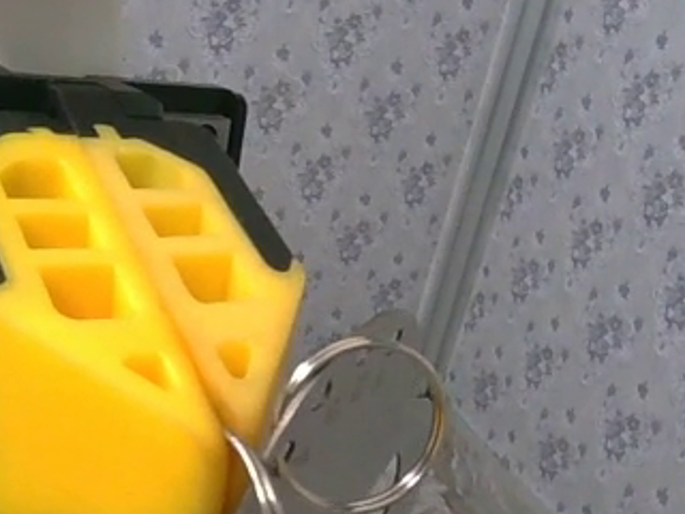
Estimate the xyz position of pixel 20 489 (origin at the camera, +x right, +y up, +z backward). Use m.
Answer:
(-0.041, -0.029, -0.100)

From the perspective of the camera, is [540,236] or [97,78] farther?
[540,236]

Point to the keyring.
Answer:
(437, 425)

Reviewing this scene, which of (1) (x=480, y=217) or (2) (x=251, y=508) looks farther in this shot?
(1) (x=480, y=217)

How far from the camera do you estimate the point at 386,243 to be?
89.4 centimetres

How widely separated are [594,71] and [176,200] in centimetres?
72.7

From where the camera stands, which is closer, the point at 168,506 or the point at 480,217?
the point at 168,506

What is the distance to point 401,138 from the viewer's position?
2.788 ft

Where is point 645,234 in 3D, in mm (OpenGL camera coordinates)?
(250, 17, -738)

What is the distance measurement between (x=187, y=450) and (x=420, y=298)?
0.86m

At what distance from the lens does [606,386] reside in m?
0.76

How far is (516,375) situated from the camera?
86.5cm

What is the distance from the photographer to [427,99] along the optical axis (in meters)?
0.84

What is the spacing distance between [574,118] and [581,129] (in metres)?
0.01

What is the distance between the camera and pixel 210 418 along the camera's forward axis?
0.313ft

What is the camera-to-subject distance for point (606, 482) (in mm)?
754

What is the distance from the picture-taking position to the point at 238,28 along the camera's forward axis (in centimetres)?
73.1

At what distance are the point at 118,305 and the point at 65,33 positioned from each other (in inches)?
2.54
